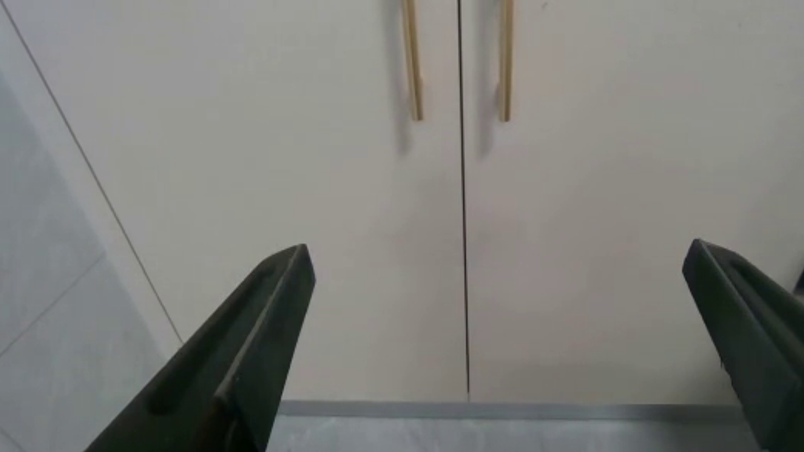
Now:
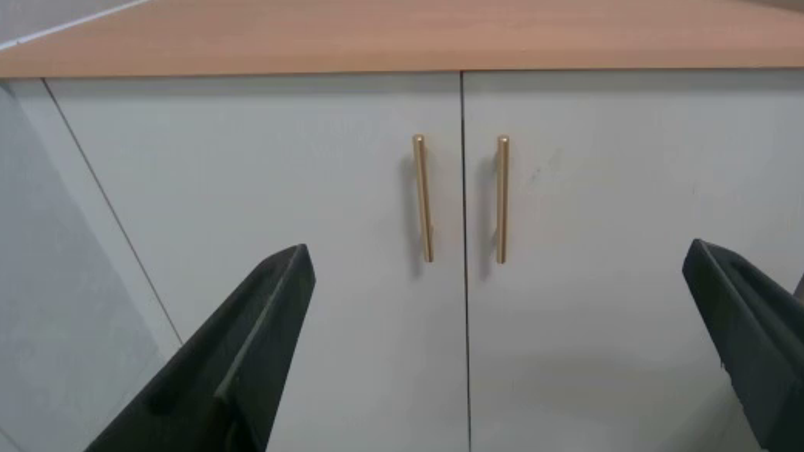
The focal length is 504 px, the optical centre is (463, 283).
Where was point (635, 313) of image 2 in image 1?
[662, 201]
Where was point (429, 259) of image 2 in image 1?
[419, 119]
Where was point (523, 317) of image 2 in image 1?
[531, 206]
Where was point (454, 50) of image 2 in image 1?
out of view
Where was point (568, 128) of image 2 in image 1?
out of view
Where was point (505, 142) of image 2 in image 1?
out of view
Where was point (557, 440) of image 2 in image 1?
[568, 374]
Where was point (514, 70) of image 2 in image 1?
out of view
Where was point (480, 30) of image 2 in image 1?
out of view
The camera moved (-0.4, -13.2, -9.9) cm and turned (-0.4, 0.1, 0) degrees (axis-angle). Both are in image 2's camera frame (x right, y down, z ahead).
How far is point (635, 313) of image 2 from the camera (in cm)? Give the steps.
In image 1: (662, 201)
Lens distortion: small
With the camera's turn undone = (662, 201) rotated by (0.4, -0.1, 0) degrees = (661, 197)
Disparity in y = 197 - 313 = -116 px
Pixels from centre = 197 - 283 = -86 px
Depth = (focal length * move down - pixels from centre * move ahead) / disparity = (504 * (-13.2) - (-86) * (-9.9)) / (-116) = (-6652.8 - 851.4) / (-116) = -7504.2 / (-116) = 64.7 cm
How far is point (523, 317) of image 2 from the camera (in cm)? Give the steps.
In image 1: (531, 206)
Lens distortion: small
With the camera's turn undone = (531, 206) rotated by (0.4, -0.1, 0) degrees = (530, 202)
Disparity in y = 202 - 317 = -115 px
Pixels from centre = 202 - 283 = -81 px
Depth = (focal length * move down - pixels from centre * move ahead) / disparity = (504 * (-13.2) - (-81) * (-9.9)) / (-115) = (-6652.8 - 801.9) / (-115) = -7454.7 / (-115) = 64.8 cm
